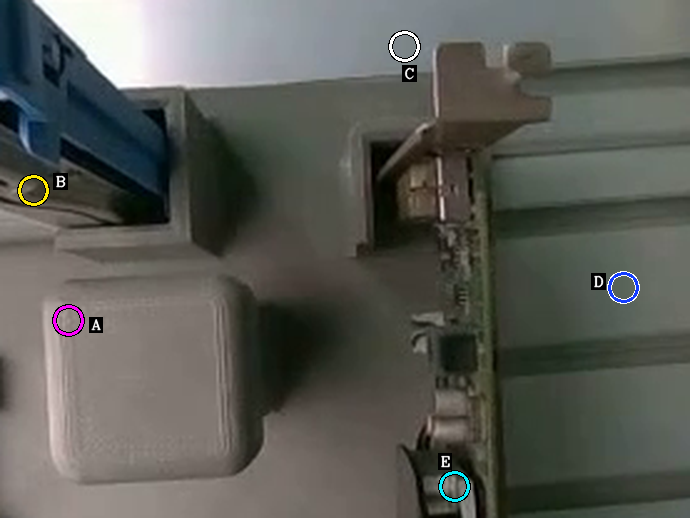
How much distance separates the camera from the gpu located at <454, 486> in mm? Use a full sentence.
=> The gpu located at <454, 486> sits 200 millimeters from the camera.
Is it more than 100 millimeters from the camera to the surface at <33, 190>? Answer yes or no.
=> Yes
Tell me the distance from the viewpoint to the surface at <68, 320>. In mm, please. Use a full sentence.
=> From the viewpoint of this photo, the surface at <68, 320> is 138 millimeters away.
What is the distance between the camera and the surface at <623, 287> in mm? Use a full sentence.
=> The camera sees the surface at <623, 287> at a depth of 279 millimeters.
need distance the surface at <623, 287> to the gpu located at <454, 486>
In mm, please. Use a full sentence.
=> The distance of the surface at <623, 287> from the gpu located at <454, 486> is about 105 millimeters.
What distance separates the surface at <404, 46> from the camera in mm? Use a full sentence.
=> Seen from the camera, the surface at <404, 46> lies at a depth of 286 millimeters.
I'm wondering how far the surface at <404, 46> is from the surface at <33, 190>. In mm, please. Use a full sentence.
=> Measured point to point, the surface at <33, 190> and the surface at <404, 46> are 131 millimeters apart.
